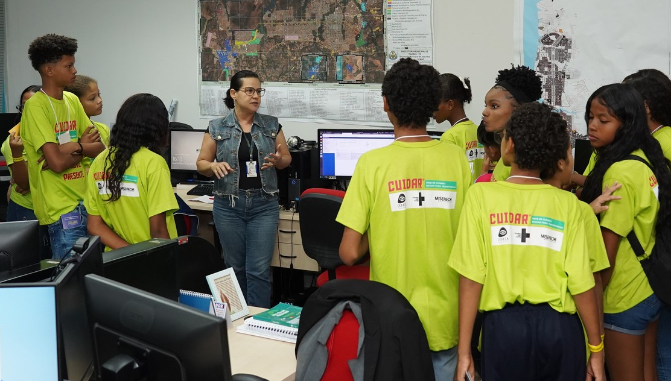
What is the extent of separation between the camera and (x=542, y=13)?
4669mm

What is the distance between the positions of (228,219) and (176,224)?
1.29ft

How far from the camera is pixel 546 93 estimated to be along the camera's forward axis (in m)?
4.74

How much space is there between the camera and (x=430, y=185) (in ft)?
8.24

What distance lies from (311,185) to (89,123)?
1413 millimetres

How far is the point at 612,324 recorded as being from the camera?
2556mm

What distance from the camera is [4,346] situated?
57.9 inches

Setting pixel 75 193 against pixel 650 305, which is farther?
pixel 75 193

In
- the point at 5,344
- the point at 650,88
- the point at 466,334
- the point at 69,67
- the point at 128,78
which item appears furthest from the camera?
the point at 128,78

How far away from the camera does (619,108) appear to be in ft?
8.07

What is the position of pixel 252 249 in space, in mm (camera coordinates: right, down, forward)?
(-429, 308, 4247)

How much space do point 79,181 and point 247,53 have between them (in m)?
2.14

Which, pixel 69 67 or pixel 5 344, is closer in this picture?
pixel 5 344

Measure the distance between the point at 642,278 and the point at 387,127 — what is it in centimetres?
294

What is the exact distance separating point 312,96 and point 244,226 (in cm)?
164

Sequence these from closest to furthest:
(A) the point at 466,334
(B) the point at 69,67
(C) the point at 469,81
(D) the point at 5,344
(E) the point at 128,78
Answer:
(D) the point at 5,344 < (A) the point at 466,334 < (B) the point at 69,67 < (C) the point at 469,81 < (E) the point at 128,78

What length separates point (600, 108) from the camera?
2.49 metres

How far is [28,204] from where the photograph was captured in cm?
432

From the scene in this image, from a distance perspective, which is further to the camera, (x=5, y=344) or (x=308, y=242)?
(x=308, y=242)

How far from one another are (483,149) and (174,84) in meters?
3.09

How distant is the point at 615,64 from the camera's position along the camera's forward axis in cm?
450

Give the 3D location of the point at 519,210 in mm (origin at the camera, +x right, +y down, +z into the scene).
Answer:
(520, 55, 2227)

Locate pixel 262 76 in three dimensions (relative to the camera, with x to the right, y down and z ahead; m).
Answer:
(-0.52, -0.82, 5.78)
